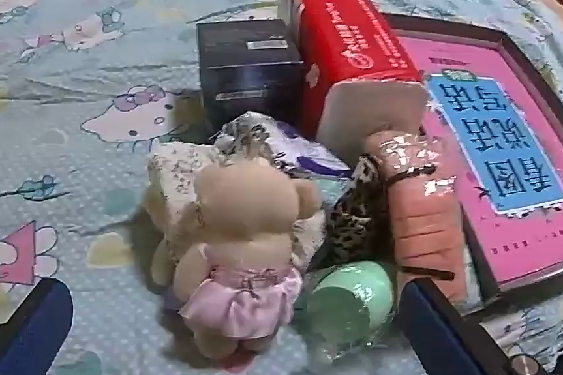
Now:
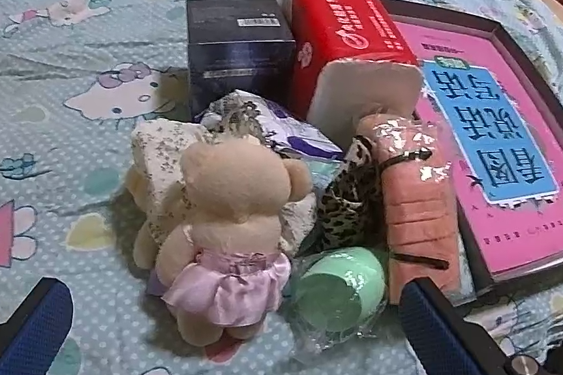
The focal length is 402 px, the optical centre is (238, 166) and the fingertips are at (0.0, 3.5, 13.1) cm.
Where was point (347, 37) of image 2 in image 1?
[352, 58]
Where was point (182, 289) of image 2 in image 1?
[198, 304]
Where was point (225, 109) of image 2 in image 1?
[237, 130]
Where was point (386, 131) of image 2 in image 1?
[391, 148]
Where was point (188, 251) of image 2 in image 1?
[204, 268]
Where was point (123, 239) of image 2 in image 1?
[141, 257]
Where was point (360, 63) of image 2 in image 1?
[365, 83]
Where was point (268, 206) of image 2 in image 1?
[278, 224]
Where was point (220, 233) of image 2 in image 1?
[233, 250]
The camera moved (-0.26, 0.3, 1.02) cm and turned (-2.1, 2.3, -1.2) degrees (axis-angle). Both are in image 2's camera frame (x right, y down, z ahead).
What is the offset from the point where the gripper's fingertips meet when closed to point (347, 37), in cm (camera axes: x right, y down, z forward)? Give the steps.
Match in image 1: (352, 58)
Lens distortion: small
Without the rotation = (352, 58) rotated by (2.1, -2.3, 1.2) degrees = (338, 46)
Parallax in x = 338 - 347 = -9 px, too small to triangulate
Depth ≈ 23.9 cm
Right of the camera ≈ 6.9 cm
Down from the camera ≈ -8.2 cm
From the fingertips = (right, down, depth) - fingertips = (6.9, -8.2, 23.9) - (0.0, 3.5, 13.1) = (6.9, -11.7, 10.8) cm
Between the fingers? no
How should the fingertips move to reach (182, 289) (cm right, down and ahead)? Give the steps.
Match in image 1: (198, 304)
Lens distortion: small
Without the rotation = (198, 304) rotated by (2.1, -2.3, 1.2) degrees = (179, 287)
Parallax in x = 179 - 182 = -3 px, too small to triangulate
Depth ≈ 17.5 cm
Right of the camera ≈ -2.5 cm
Down from the camera ≈ 5.6 cm
From the fingertips = (right, down, depth) - fingertips = (-2.5, 5.6, 17.5) - (0.0, 3.5, 13.1) = (-2.5, 2.1, 4.4) cm
Between the fingers? no
